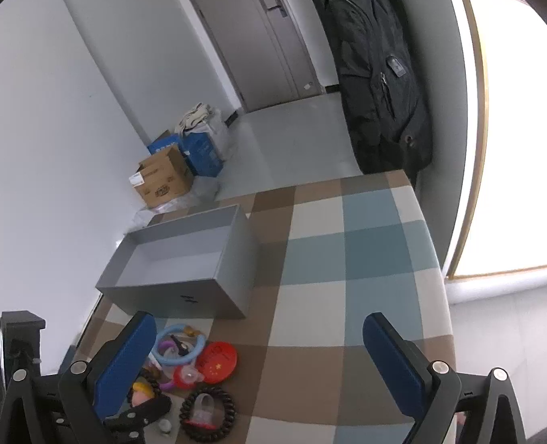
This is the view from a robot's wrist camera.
Question: Which is at less depth: pixel [182, 94] or the grey box @ [182, 268]?
(A) pixel [182, 94]
(B) the grey box @ [182, 268]
Answer: B

Question: Let me check the distance from pixel [192, 189] to the black jacket @ [379, 67].
(A) 2937 mm
(B) 4899 mm
(C) 1056 mm
(D) 1761 mm
Answer: C

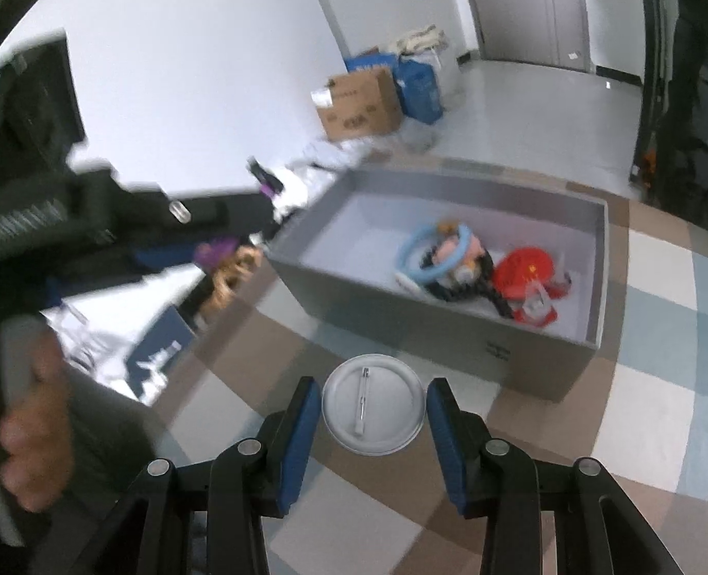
Question: Which is at less depth: pixel [493, 138] or the grey box @ [418, 322]?
(A) the grey box @ [418, 322]
(B) pixel [493, 138]
Answer: A

Question: Let me check the distance from pixel [468, 468] to the grey box @ [418, 322].
(A) 86 mm
(B) 53 mm
Answer: A

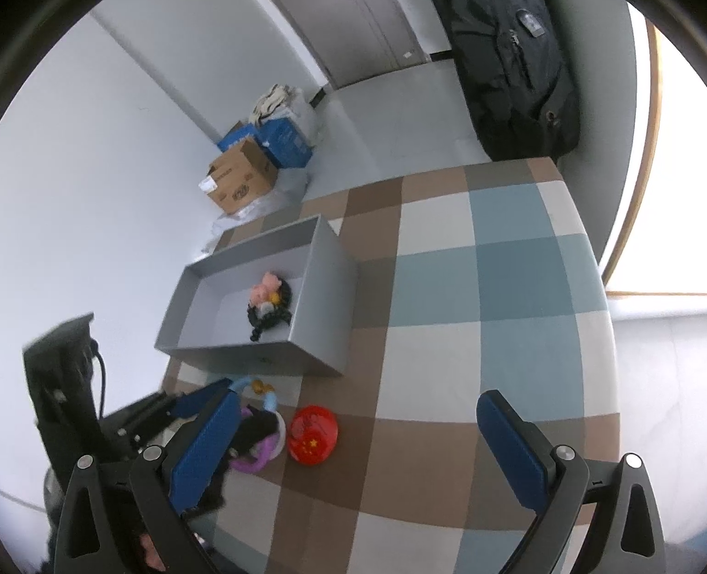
Question: Which is at less depth: pixel [426, 529] or the red disc @ [314, 433]?
(A) the red disc @ [314, 433]
(B) pixel [426, 529]
Answer: B

Question: Let me check the distance from the box @ [270, 344] to pixel [380, 343].
(A) 626 mm
(B) 75 mm
(C) 309 mm
(D) 152 mm
Answer: B

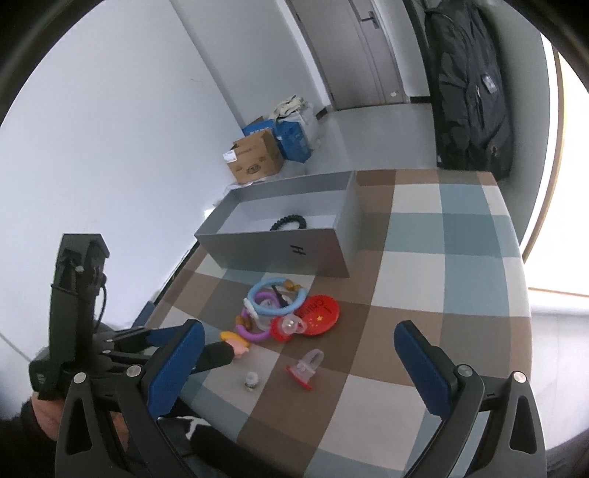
Question: Which is at less depth: pixel [164, 123] or pixel [274, 146]?
(A) pixel [274, 146]
(B) pixel [164, 123]
Answer: B

Question: Let me check the distance from pixel [369, 281] to pixel [123, 356].
(A) 212 mm
(B) 63 mm
(C) 116 mm
(D) 35 mm
Answer: A

